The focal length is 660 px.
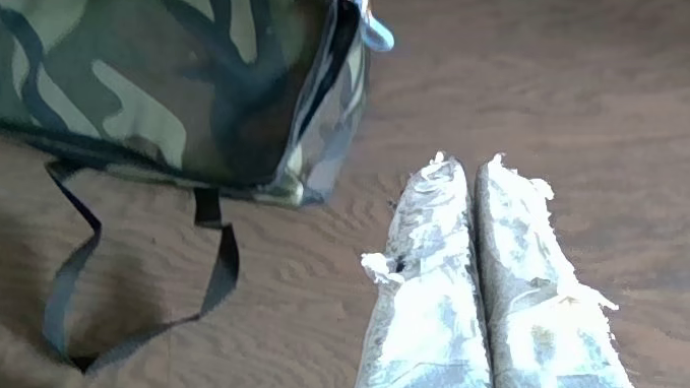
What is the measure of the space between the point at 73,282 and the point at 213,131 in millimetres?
265

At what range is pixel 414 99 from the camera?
2.325 ft

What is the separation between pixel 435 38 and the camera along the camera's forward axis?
72.4 centimetres

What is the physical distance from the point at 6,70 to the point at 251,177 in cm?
24.0

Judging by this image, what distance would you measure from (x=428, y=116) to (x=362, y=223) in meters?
0.135

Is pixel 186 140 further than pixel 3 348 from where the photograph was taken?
No

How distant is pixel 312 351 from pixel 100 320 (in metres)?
0.225

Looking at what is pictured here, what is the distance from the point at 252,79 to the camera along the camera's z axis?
0.557m

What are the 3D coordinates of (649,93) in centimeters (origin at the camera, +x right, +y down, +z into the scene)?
(31.8, -10.5, 66.5)

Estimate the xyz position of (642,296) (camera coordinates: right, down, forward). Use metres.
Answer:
(0.289, 0.100, 0.612)

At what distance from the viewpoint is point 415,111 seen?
70.5 cm

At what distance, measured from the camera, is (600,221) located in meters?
0.638

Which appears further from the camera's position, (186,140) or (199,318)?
(199,318)

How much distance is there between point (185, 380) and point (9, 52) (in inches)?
13.36

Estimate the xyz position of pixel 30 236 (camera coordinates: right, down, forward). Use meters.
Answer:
(-0.334, 0.047, 0.739)

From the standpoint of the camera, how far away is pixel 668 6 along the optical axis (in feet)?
2.255

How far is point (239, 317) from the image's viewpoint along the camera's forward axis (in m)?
0.675

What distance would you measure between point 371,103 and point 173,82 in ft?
0.737

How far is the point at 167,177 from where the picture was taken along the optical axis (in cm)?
57.8

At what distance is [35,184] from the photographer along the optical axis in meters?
0.756

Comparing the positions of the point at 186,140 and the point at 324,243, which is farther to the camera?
the point at 324,243
